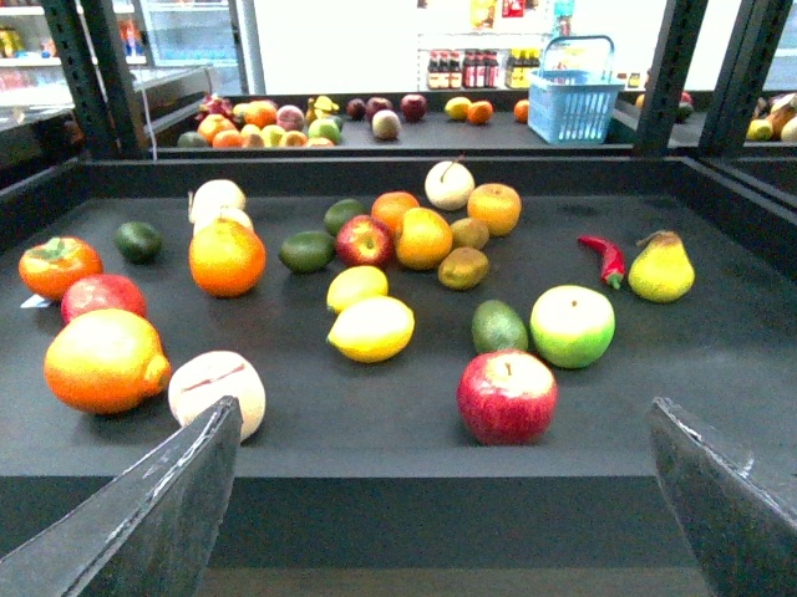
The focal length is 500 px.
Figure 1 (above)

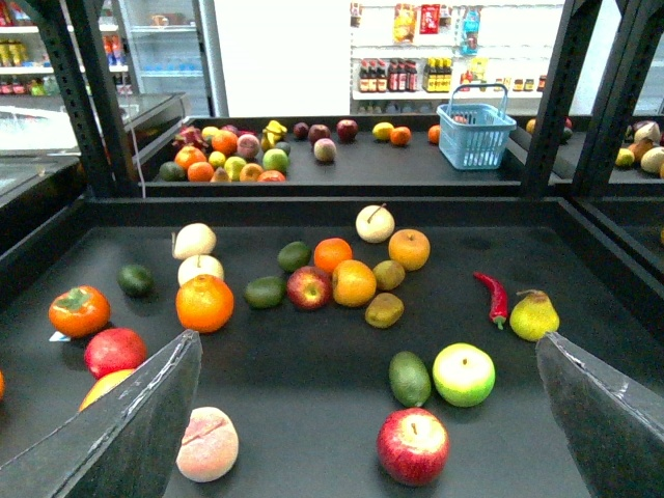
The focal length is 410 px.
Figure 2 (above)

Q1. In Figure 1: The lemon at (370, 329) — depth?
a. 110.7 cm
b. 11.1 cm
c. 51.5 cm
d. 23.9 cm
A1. c.

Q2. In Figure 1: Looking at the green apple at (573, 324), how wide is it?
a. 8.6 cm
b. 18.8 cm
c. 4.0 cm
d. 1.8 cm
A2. a.

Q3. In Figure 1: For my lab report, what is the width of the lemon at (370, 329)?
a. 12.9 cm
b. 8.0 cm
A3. b.

